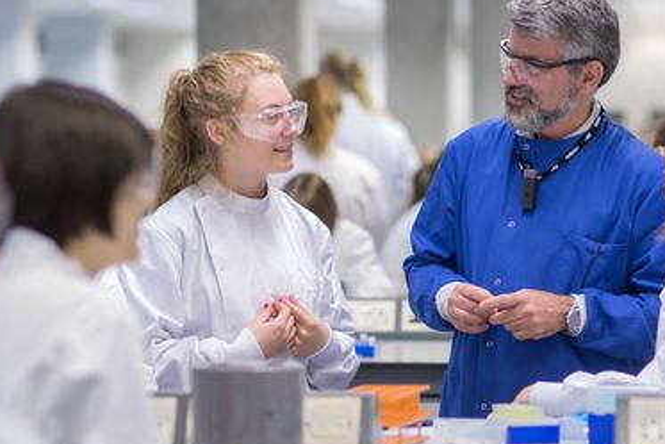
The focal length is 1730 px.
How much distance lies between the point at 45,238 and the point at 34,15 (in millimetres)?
22993

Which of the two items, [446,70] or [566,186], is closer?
[566,186]

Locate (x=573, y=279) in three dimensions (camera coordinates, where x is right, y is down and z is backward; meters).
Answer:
(0.56, 0.13, -3.99)

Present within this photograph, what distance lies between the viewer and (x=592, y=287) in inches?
157

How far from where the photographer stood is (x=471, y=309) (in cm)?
386

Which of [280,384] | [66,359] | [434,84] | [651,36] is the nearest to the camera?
[66,359]

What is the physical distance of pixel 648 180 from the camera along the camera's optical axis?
13.1 feet

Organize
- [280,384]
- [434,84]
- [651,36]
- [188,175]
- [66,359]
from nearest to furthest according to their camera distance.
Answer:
[66,359], [280,384], [188,175], [434,84], [651,36]

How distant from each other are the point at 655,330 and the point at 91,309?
6.67 feet

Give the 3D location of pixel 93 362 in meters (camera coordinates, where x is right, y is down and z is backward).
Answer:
(-0.29, 0.17, -2.10)

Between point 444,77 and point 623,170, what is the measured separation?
12.7m

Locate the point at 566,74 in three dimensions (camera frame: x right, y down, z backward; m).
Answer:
(0.54, -0.34, -3.98)

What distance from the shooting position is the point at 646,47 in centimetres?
2847

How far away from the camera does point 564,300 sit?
12.6ft

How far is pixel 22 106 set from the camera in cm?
225

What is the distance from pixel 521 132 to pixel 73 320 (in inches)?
83.9

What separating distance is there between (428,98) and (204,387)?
1375cm

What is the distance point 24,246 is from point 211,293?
1483mm

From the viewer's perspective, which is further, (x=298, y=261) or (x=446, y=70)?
(x=446, y=70)

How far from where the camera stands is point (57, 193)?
2.26m

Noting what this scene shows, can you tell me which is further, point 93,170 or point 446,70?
point 446,70

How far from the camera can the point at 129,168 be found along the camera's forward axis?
7.45 ft

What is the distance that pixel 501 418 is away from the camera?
3.55 meters
